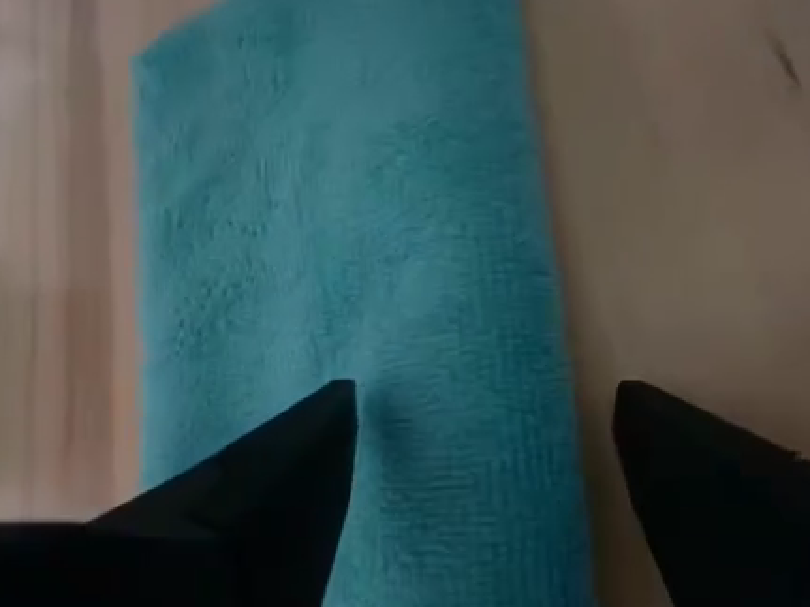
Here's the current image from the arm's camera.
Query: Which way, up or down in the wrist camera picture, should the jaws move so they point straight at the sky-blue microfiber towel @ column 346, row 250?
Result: Up
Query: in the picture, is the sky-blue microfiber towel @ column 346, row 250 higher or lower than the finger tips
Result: Higher
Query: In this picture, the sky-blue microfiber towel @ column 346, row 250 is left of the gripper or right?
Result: Left
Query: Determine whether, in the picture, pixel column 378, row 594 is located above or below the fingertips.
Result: Below
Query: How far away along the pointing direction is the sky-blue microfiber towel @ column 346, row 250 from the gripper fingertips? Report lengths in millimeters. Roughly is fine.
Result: ~34 mm
